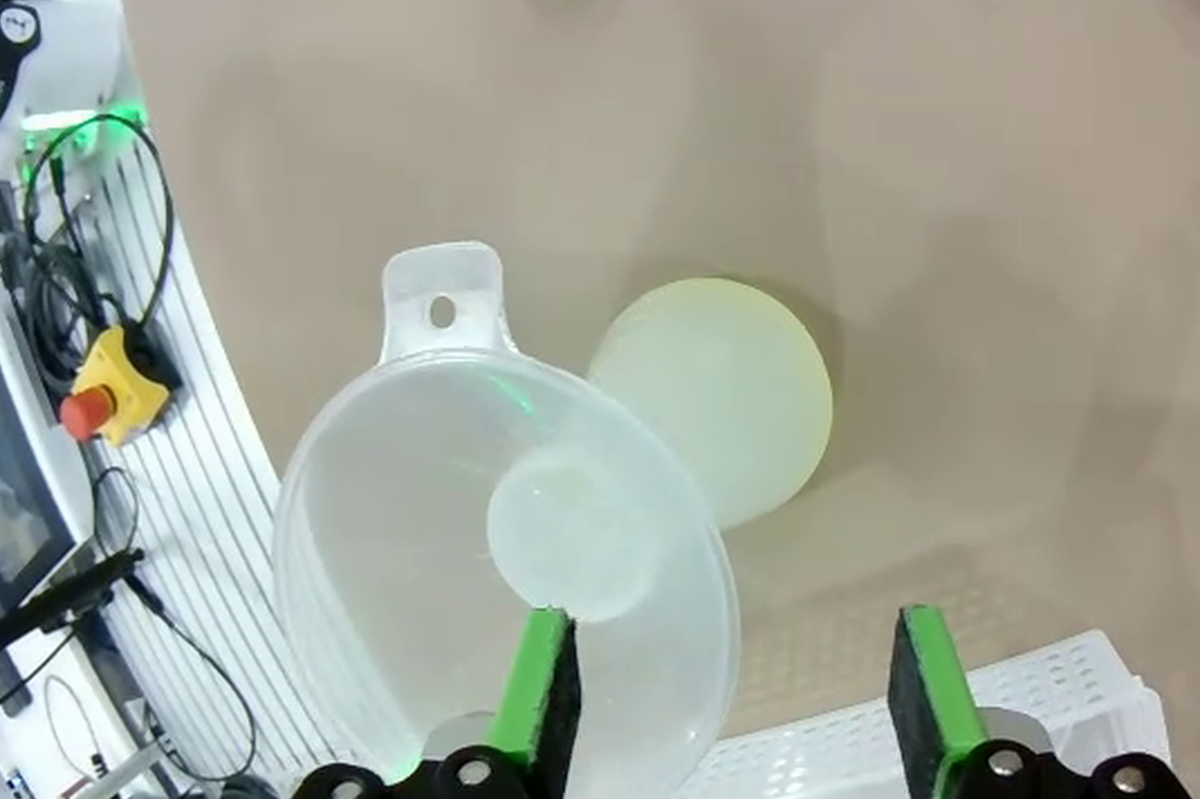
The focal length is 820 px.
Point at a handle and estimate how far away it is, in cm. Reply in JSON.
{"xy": [440, 288], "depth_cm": 14.0}
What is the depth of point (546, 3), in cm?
32.1
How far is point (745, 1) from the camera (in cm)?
30.3
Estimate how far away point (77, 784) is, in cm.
74.8
